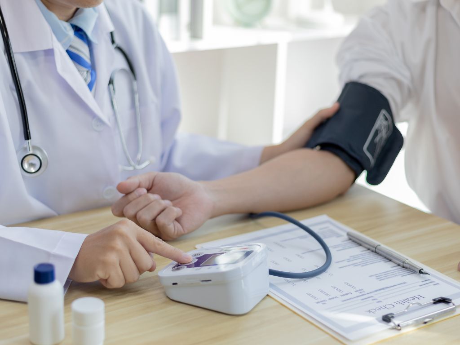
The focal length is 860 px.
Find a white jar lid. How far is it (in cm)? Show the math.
Location: (88, 311)
Edges: (72, 313), (103, 309)
Apparent size = sqrt((103 - 72)^2 + (313 - 309)^2) = 31 px
Actual size ≈ 3.5 cm
Depth = focal length * actual size / apparent size = 860 * 3.5 / 31 = 97.1 cm
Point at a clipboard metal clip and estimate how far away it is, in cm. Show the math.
Location: (423, 317)
Edges: (382, 320), (454, 304)
Apparent size = sqrt((454 - 382)^2 + (320 - 304)^2) = 74 px
Actual size ≈ 8.9 cm
Depth = focal length * actual size / apparent size = 860 * 8.9 / 74 = 103.4 cm
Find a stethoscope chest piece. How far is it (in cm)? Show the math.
Location: (32, 160)
Edges: (24, 145), (40, 174)
Apparent size = sqrt((40 - 24)^2 + (174 - 145)^2) = 33 px
Actual size ≈ 5.0 cm
Depth = focal length * actual size / apparent size = 860 * 5.0 / 33 = 130.3 cm
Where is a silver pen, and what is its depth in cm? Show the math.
Location: (386, 253)
Edges: (347, 232), (429, 273)
Apparent size = sqrt((429 - 347)^2 + (273 - 232)^2) = 92 px
Actual size ≈ 12.6 cm
Depth = focal length * actual size / apparent size = 860 * 12.6 / 92 = 117.8 cm
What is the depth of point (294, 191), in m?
1.37
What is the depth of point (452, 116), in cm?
148.5
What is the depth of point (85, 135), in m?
1.34
